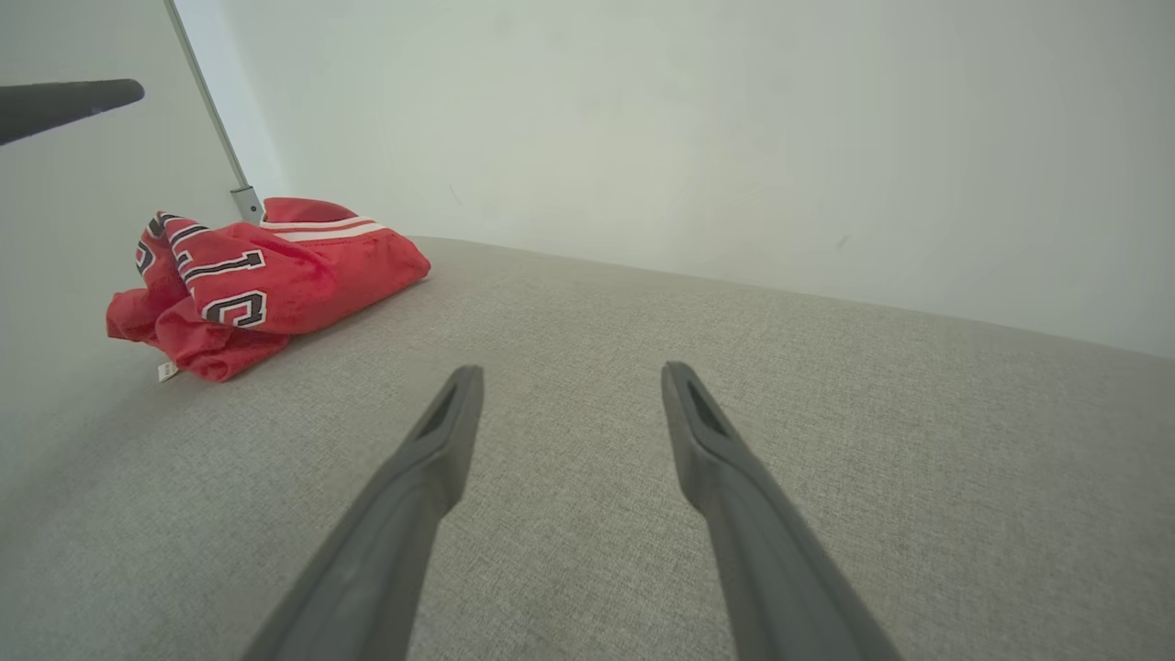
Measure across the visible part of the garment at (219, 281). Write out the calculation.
True size ≈ 18.9 cm
Edge pixels: (112, 337), (353, 213)
Apparent size = √((353 - 112)² + (337 - 213)²) = 271 px
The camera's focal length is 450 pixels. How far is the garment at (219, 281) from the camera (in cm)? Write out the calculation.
Distance = focal length × true size / apparent size = 450 × 18.9 / 271 = 31.4 cm
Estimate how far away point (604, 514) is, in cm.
18.3
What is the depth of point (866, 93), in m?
0.394
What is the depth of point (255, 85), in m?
0.910
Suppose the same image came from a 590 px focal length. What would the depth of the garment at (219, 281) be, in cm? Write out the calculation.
Distance = focal length × true size / apparent size = 590 × 18.9 / 271 = 41.1 cm
